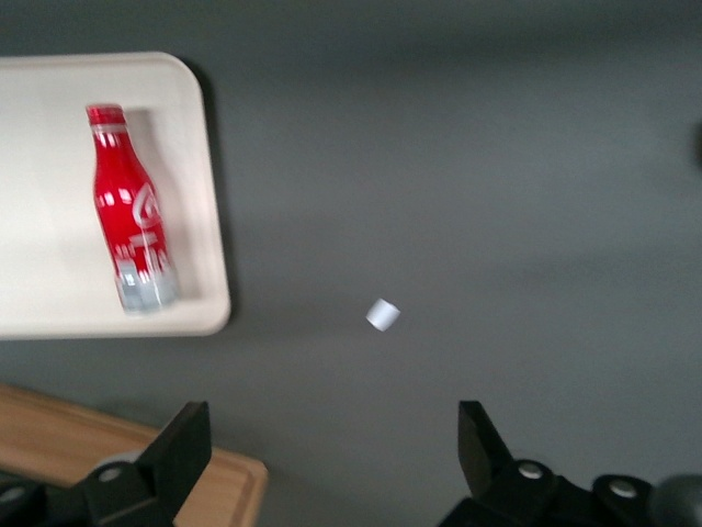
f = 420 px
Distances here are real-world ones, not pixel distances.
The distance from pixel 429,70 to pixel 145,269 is 0.312 m.
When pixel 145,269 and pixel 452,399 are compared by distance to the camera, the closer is pixel 145,269.
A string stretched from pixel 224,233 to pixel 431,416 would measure 0.302 m.
